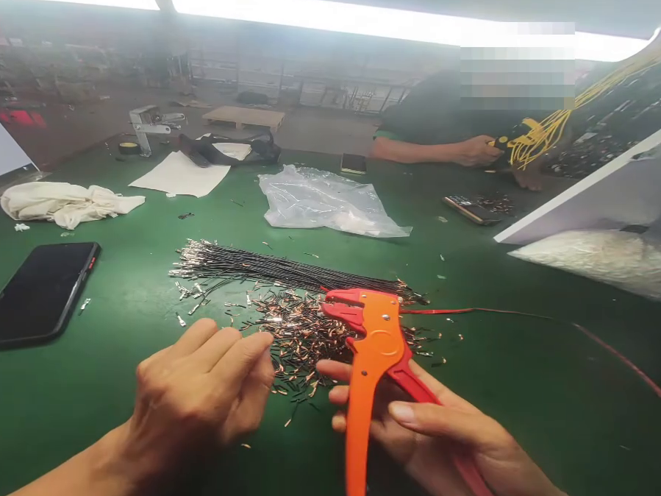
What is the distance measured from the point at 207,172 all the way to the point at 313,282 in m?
0.458

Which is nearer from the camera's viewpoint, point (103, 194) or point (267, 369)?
point (267, 369)

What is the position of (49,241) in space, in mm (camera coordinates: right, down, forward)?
(-406, -12, 246)

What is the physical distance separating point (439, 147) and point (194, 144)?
71.0 centimetres

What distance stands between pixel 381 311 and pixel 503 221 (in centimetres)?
54.4

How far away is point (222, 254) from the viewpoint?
1.028 feet

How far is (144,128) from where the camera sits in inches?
18.58

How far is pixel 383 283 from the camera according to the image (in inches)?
14.20

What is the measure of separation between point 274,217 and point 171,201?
21.6cm

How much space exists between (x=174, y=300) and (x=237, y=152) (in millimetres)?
603

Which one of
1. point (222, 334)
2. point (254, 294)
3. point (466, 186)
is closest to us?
point (222, 334)

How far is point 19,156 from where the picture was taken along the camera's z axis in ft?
1.026

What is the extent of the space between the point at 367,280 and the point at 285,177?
30.6 cm

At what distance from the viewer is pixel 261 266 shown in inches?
12.53

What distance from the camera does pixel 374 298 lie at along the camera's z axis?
24.4cm

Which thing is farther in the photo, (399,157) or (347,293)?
(399,157)

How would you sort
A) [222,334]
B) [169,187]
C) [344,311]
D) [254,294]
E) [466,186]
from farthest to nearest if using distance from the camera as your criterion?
1. [466,186]
2. [169,187]
3. [254,294]
4. [344,311]
5. [222,334]

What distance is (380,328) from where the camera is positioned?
0.222m

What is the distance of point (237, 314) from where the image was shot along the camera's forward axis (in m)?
0.262

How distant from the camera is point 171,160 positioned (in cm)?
52.6

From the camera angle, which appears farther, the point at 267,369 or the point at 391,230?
the point at 391,230

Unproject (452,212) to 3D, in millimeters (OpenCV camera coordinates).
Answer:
(272, -112, 635)

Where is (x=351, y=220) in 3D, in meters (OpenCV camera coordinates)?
(0.032, -0.066, 0.432)
